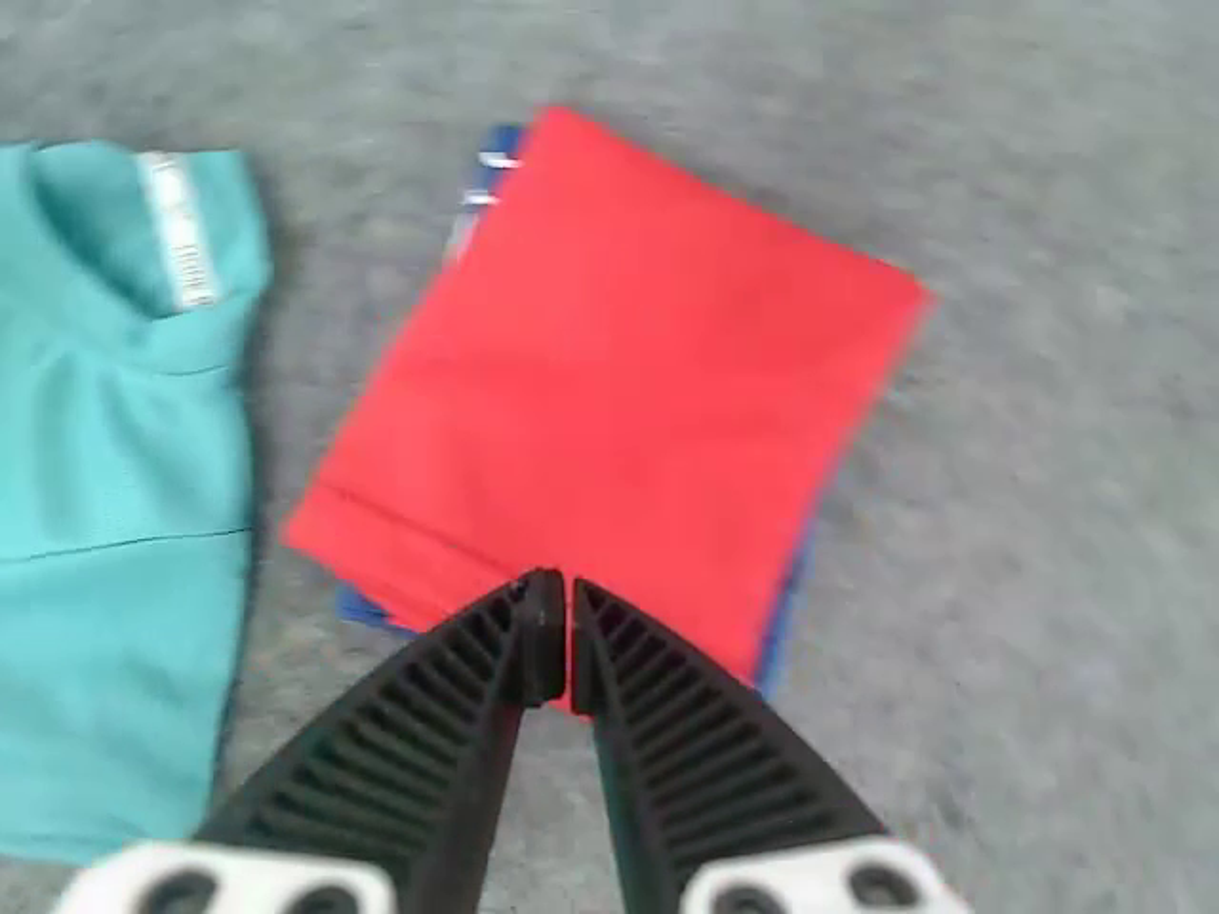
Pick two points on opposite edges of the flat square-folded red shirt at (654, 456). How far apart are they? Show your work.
Real size ≈ 13.1 cm
Edge pixels: (401, 334), (804, 529)
Apparent size = √((804 - 401)² + (529 - 334)²) = 448 px
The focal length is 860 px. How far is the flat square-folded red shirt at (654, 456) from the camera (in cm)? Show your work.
Depth = focal length × real size / apparent size = 860 × 13.1 / 448 = 25.1 cm
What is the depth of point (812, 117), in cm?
32.0
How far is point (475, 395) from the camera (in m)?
0.25
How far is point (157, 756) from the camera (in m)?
0.27
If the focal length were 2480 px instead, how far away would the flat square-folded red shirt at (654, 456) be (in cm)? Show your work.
Depth = focal length × real size / apparent size = 2480 × 13.1 / 448 = 72.5 cm
